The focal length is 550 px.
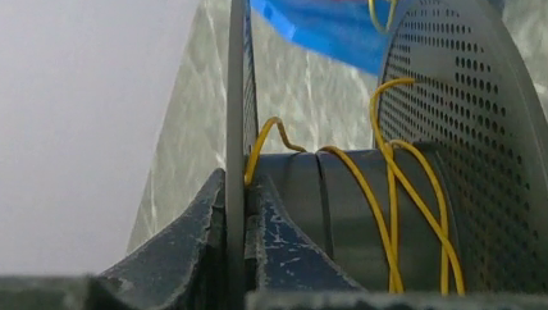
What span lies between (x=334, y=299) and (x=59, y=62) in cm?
65.6

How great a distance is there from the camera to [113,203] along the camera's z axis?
0.77 metres

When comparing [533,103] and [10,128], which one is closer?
[533,103]

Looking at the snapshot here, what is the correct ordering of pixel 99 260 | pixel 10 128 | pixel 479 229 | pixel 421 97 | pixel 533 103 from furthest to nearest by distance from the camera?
pixel 99 260 → pixel 10 128 → pixel 421 97 → pixel 479 229 → pixel 533 103

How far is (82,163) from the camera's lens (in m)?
0.71

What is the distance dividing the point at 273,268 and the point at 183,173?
612mm

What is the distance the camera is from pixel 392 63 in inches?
8.55

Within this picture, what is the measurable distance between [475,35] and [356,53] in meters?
0.20

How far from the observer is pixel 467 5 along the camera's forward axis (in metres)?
0.15

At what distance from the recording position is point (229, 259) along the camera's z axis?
87 millimetres

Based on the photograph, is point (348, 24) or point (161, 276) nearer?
point (161, 276)

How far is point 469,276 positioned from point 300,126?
0.35 m

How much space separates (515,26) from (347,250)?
0.24 m

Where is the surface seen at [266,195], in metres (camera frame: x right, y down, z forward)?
(-0.002, 0.008, 0.118)

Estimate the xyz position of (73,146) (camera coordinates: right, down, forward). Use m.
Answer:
(-0.253, -0.011, 0.696)

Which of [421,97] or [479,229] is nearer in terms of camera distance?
[479,229]

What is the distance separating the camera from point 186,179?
0.68 meters

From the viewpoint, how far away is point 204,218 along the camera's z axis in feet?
0.34

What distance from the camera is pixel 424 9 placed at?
0.18 m

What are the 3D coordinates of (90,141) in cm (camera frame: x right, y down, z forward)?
(-23.5, -1.8, 70.3)

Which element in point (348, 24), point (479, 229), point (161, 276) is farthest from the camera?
point (348, 24)

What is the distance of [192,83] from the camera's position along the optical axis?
673mm

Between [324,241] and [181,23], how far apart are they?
0.56 meters
